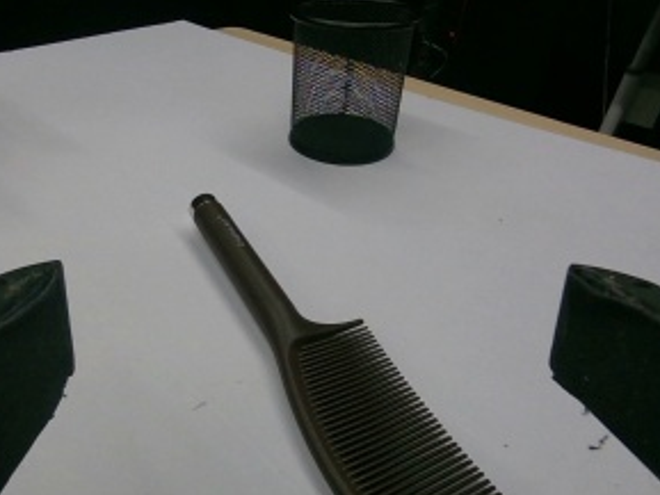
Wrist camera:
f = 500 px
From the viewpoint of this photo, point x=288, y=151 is 38.2 cm away.
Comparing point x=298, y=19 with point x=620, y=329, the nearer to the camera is point x=620, y=329.
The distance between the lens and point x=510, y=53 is 177.2 cm.
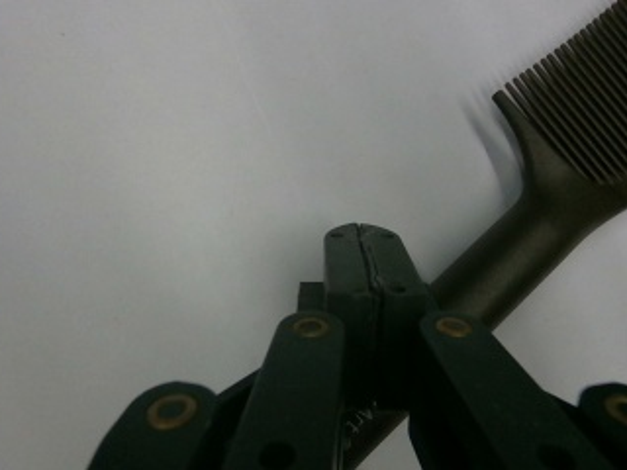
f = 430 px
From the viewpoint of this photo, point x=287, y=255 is 11.6 cm away.
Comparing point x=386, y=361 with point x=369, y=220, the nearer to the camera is point x=386, y=361.
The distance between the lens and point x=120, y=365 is 11.2 cm.
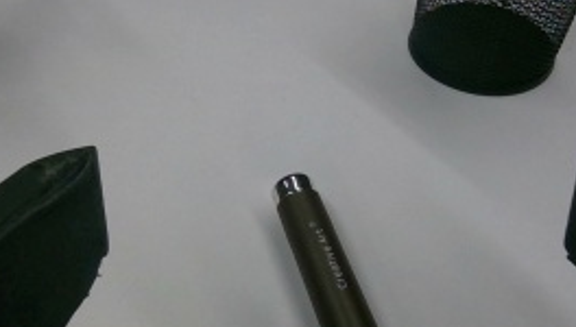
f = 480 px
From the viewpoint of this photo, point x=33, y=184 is 6.9 cm away.
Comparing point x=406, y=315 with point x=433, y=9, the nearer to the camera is point x=406, y=315.
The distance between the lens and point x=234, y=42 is 29.6 cm.
